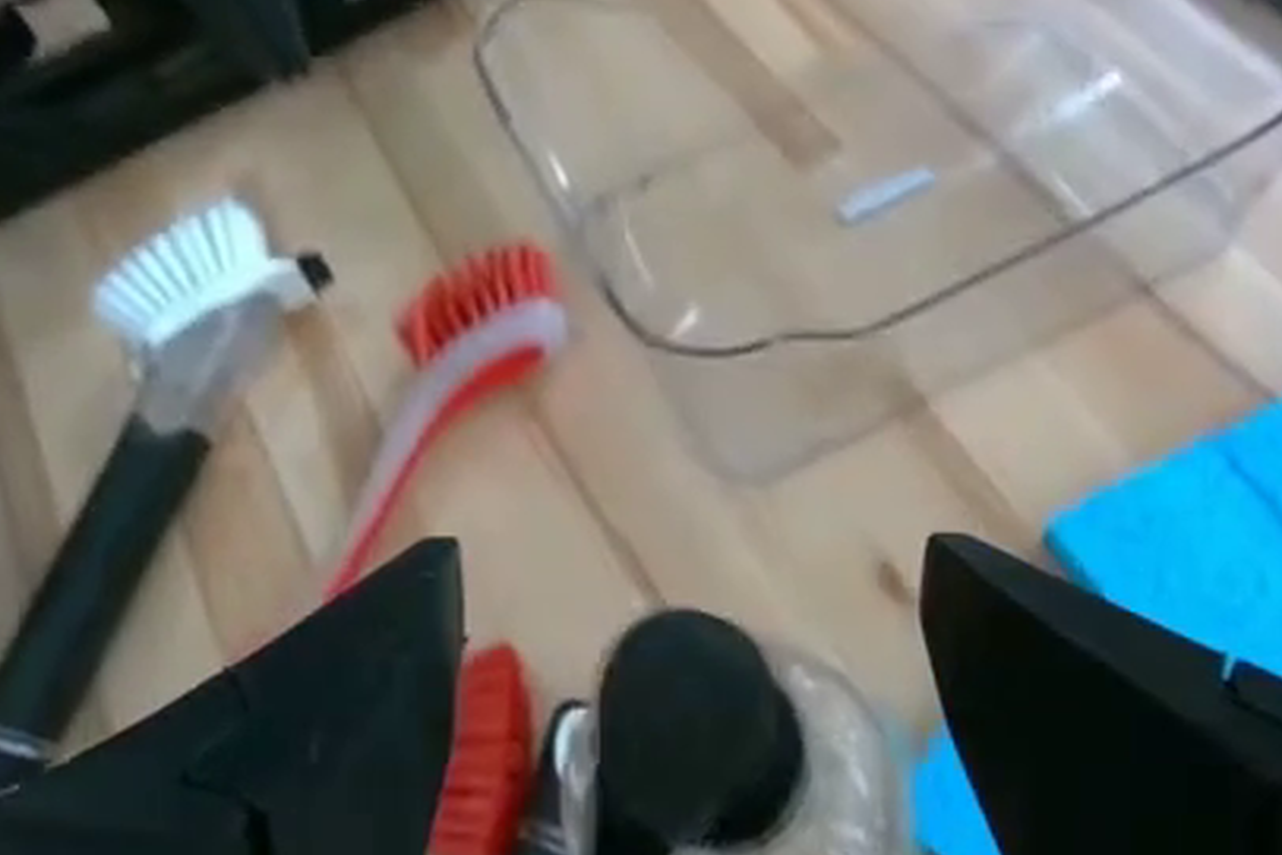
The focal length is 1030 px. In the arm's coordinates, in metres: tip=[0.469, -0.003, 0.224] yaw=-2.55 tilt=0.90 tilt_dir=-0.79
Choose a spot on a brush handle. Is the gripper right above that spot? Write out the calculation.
Brush handle: pixel (39, 686)
Going straight down, the gripper lands at: (747, 660)
Gap right in the image ≈ -0.258 m
Gap up in the image ≈ 0.054 m, ignoring height (the point only appears below the landing spot because of the viewpoint)
Image right, in the arm's axes = (cos(yaw), sin(yaw)) = (cos(-2.55), sin(-2.55)) = (-0.830, -0.558)
Image up, in the arm's axes = (-sin(yaw), cos(yaw)) = (0.558, -0.830)
Move = gap right × image right + gap up × image up = -0.258 × (-0.830, -0.558) + 0.054 × (0.558, -0.830) = (0.244, 0.099) m
New position = tip + move = (0.469, -0.003) + (0.244, 0.099) = (0.713, 0.096) m
Length of the move = √(0.244² + 0.099²) = 0.263 m
Lined up (within 0.02 m)? 0.263 ≥ 0.02, so no
